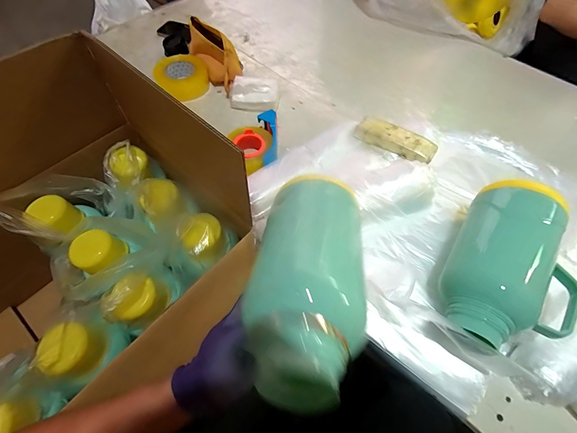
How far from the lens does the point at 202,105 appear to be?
76.6cm

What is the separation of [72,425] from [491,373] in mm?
574

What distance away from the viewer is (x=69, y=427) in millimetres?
315

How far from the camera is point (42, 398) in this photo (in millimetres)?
459

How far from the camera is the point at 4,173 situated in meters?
0.955

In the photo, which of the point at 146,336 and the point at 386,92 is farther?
the point at 386,92

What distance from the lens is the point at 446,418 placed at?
42.9 centimetres

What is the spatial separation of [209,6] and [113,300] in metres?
1.044

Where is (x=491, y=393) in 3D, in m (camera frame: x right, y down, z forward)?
(0.314, 0.272, 0.464)

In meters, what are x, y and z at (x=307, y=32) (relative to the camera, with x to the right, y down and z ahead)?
(0.061, -0.590, 0.940)

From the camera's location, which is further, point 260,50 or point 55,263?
point 260,50

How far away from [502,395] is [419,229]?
0.280 m

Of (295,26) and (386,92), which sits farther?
(295,26)

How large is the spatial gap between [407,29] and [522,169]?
631mm

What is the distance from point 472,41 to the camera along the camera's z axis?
0.930m

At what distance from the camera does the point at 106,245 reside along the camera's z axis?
1.786 ft

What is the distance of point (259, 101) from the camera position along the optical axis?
2.417 ft

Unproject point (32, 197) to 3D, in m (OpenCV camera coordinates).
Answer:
(-0.507, -0.039, 0.575)

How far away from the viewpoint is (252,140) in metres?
0.647

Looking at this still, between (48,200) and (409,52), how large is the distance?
1.010 m

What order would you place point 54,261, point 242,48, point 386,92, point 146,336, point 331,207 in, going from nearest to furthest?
point 331,207 → point 146,336 → point 54,261 → point 386,92 → point 242,48

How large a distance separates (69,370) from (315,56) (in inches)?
36.97

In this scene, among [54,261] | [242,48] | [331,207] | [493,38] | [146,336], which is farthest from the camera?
[493,38]
